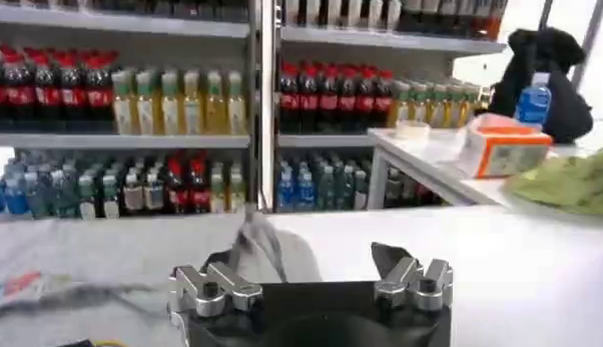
Input: I need to know which is nearer the camera, the shirt at pixel (x=259, y=242) or point (x=51, y=143).
Output: The shirt at pixel (x=259, y=242)
Input: Let me know the depth of point (x=84, y=159). Roughly is fine.
Output: 49 inches
Input: What distance separates point (x=415, y=93) from the camera? Roughly is fine.
Output: 49 inches
Input: Depth of point (x=109, y=130) from the viewer? Roughly is fine.
Output: 42 inches
Input: Which is nearer in depth, point (x=235, y=24) or point (x=504, y=239)?
Output: Point (x=504, y=239)
Input: what is distance of point (x=128, y=207) to the camera
Roughly is fine.
Output: 45 inches
Input: Could you work out the distance between point (x=84, y=159) and the shirt at pixel (x=259, y=242)? Roughly is fine.
Output: 46 inches
